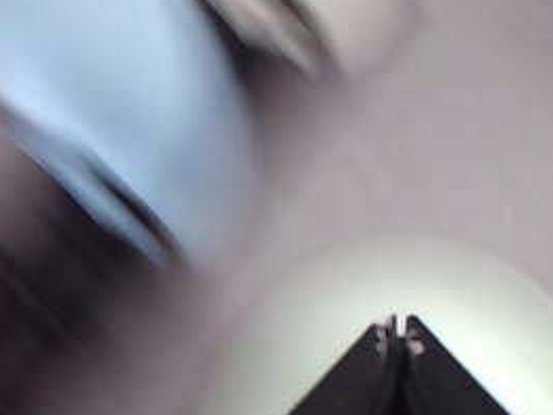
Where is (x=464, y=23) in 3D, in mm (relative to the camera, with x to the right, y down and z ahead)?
(127, -126, 632)

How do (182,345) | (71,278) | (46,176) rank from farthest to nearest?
(46,176), (71,278), (182,345)

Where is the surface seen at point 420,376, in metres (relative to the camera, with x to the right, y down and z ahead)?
(0.017, 0.020, 0.110)

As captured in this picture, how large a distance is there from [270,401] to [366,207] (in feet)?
0.425

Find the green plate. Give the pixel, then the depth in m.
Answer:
(549, 368), 0.483 m

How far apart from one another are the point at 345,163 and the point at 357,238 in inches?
2.27

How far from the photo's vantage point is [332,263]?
1.848ft

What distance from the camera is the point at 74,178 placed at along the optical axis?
23.79 inches

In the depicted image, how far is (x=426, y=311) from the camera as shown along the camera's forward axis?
1.725 ft

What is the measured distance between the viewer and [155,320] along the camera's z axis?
0.574 meters

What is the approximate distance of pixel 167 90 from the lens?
541mm

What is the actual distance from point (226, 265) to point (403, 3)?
7.98 inches

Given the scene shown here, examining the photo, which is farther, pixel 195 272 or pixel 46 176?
pixel 46 176

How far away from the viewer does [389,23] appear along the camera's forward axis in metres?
0.607

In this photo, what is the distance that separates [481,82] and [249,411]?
0.252 meters

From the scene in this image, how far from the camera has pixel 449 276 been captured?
1.750 feet

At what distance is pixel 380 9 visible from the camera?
60.2 cm

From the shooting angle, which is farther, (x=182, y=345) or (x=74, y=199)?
(x=74, y=199)
